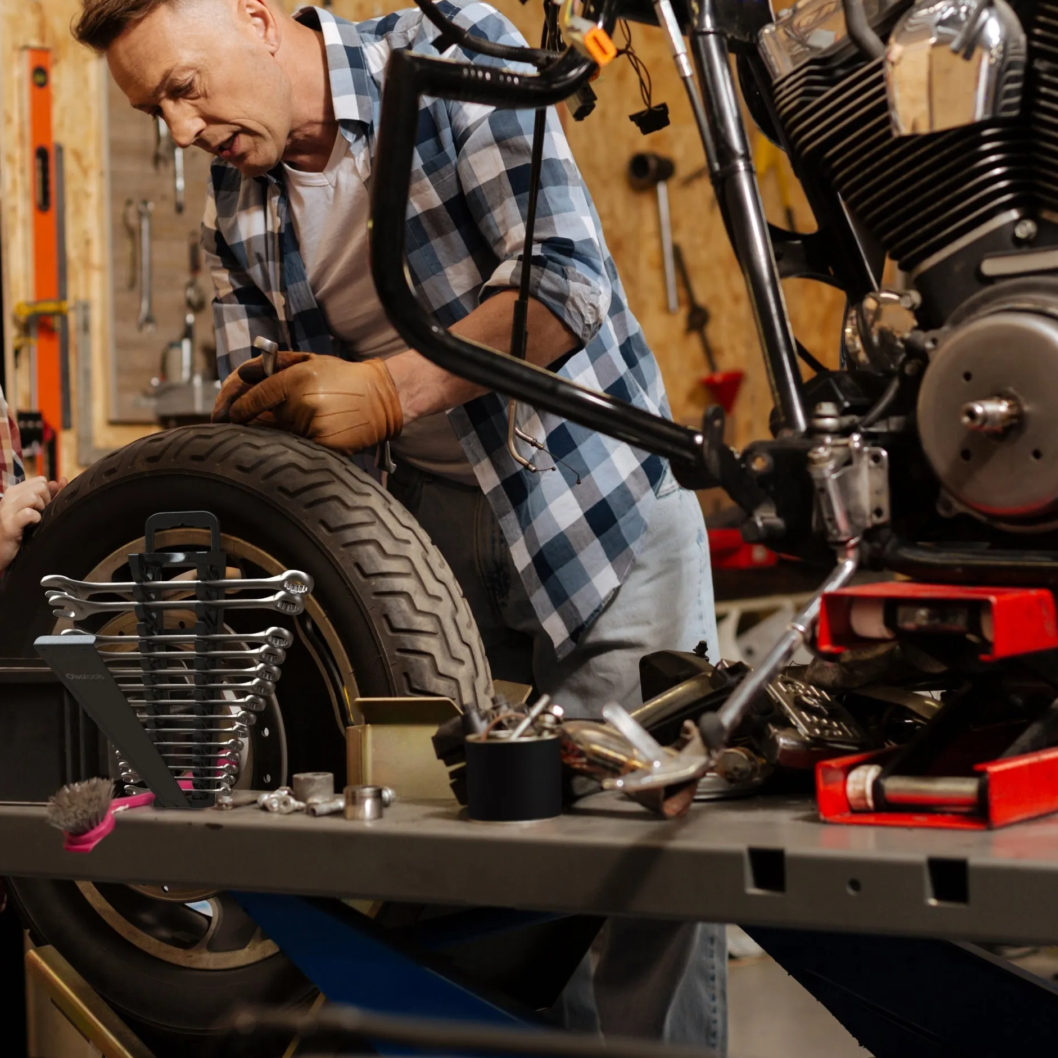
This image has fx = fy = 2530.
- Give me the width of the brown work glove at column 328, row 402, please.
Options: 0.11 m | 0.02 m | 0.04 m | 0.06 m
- 0.11 m
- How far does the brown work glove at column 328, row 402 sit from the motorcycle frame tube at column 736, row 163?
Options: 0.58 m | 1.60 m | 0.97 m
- 0.58 m
